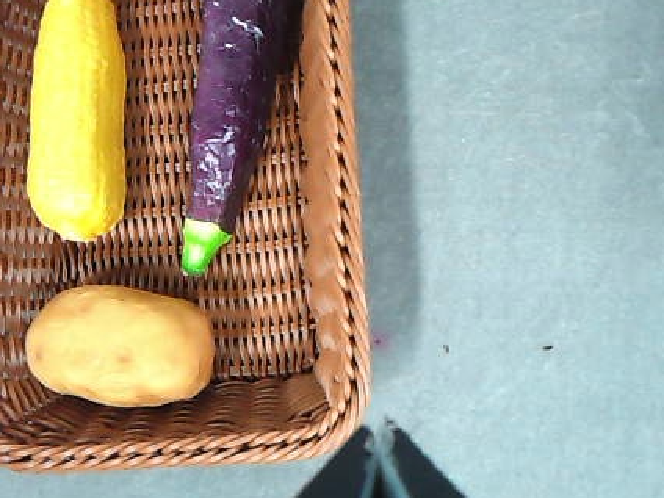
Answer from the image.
- With columns numbered from the left edge, is the column shift that would bring the yellow corn to the centre negative or positive?
A: negative
B: positive
- B
- Which way should the yellow corn slide to reach the farther side edge of the photo, left or right?
A: left
B: right
- B
- Suppose a hand passes sideways just in front of the lens, blocking the tan potato later than the purple eggplant. From which side, right or left, did it enter?
A: left
B: right
- B
- In this frame rotated by 180 degrees, is the tan potato to the right or left of the purple eggplant?
A: left
B: right
- B
